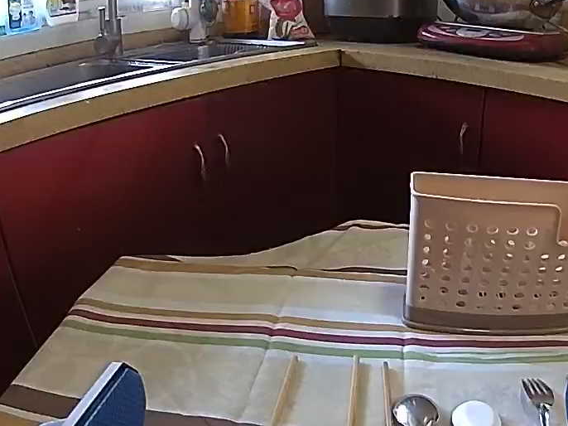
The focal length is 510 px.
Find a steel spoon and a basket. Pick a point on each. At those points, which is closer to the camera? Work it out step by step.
Steel spoon: pixel (414, 413), depth ≈ 39.9 cm
Basket: pixel (497, 253), depth ≈ 46.9 cm
Compare the depths: 39.9 < 46.9
Closer to the camera: steel spoon
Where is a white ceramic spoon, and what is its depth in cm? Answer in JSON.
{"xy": [474, 417], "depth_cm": 38.5}
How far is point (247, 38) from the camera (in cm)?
134.7
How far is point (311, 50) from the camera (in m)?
1.08
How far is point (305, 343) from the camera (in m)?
0.49
